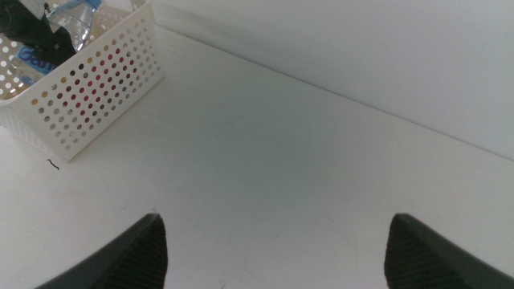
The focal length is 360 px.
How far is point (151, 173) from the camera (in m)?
0.52
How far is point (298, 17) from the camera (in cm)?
56.1
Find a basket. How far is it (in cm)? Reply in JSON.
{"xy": [61, 112], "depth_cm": 48.9}
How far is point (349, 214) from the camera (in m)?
0.46
